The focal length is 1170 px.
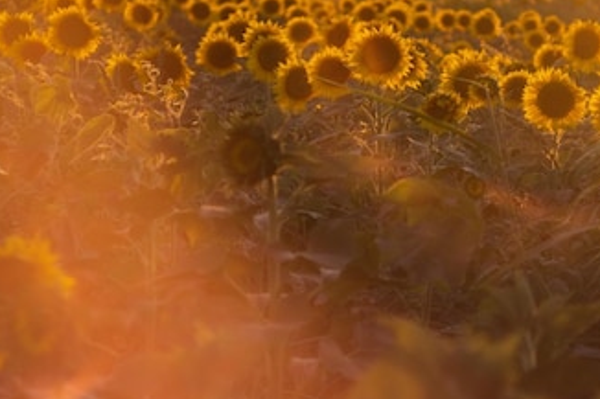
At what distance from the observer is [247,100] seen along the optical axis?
5.44 metres

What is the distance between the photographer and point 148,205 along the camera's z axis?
211 cm

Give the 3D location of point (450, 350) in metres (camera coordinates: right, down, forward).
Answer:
(0.15, 0.15, 1.19)

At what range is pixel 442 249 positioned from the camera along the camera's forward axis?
77.9 inches

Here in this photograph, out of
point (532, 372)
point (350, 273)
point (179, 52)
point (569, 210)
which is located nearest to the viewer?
point (532, 372)

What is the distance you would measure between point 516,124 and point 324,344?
224 centimetres

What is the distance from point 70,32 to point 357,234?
314 centimetres

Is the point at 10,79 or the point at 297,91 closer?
the point at 297,91

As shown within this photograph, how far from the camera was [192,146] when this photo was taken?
6.73ft

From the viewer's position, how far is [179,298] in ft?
6.82

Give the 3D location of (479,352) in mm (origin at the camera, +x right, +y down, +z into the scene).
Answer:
(180, 154, 1171)

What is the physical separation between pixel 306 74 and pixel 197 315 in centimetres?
135

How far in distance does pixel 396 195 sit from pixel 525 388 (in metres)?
0.40

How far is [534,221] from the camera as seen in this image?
266 cm

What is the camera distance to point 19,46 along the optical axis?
14.8 ft

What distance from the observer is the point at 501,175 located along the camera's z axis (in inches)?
116

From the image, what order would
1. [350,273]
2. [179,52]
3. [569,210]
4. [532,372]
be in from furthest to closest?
[179,52]
[569,210]
[350,273]
[532,372]

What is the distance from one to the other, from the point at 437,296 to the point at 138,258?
2.46 ft

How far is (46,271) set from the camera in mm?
1481

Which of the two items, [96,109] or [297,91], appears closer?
[297,91]

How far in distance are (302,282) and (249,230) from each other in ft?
1.29

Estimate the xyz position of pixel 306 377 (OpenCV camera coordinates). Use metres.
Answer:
(0.01, 0.33, 2.21)

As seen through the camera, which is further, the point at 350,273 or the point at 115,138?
the point at 115,138
